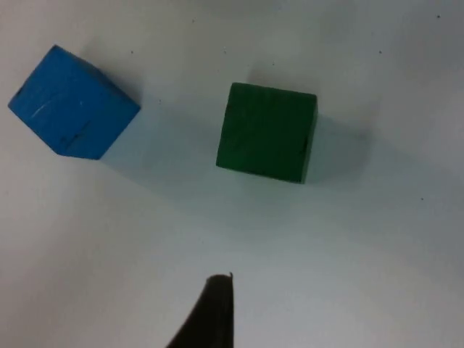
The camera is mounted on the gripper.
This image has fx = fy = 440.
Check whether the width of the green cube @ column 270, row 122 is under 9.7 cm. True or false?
true

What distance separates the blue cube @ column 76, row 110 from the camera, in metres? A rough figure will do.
Around 0.27 m.

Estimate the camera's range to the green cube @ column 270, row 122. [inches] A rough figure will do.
10 in.

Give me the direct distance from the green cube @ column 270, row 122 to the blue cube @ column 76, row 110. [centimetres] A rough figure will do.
Around 12 cm, point to point.

